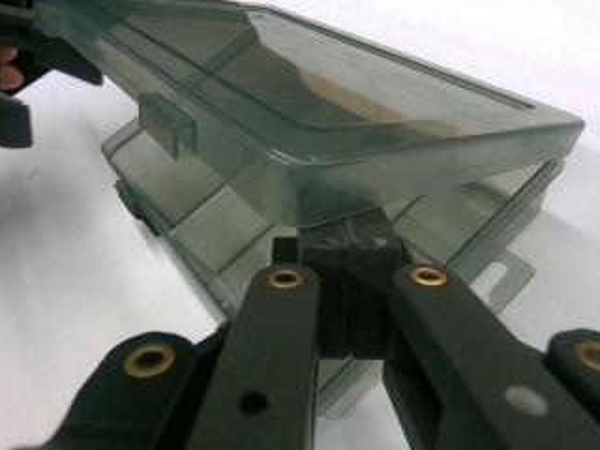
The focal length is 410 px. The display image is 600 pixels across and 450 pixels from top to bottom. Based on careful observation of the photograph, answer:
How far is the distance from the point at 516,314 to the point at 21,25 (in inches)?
11.23

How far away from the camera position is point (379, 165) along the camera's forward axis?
0.091m

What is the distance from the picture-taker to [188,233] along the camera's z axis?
186mm

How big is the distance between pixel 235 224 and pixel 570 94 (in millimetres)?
183

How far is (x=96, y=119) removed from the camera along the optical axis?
33.9 cm

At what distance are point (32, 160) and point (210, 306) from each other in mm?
239

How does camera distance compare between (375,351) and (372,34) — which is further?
(372,34)

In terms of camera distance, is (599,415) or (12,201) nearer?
(599,415)

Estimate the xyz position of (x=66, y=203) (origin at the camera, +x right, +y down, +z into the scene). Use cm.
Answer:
(-16.5, -1.5, 28.8)

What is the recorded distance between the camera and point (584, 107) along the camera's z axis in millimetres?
199

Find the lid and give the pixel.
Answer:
(329, 113)

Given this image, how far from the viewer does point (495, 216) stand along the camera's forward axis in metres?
0.137

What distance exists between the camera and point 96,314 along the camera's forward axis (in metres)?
0.223

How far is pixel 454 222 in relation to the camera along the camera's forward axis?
186mm

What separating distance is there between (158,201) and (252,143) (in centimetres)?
14.5

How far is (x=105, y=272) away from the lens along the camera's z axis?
23.8 centimetres

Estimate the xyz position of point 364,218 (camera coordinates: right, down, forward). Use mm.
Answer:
(14, -1, 91)
